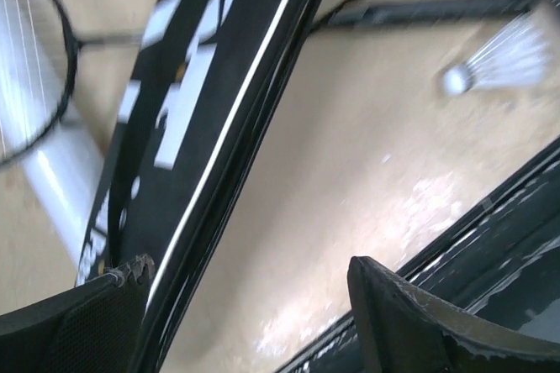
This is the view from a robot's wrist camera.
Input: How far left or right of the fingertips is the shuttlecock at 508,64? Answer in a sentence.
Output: My estimate is 21.5 centimetres right.
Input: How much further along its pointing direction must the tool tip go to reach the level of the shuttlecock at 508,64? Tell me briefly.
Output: Roughly 22.5 centimetres.
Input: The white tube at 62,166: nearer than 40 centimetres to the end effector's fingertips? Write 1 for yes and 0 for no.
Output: 1
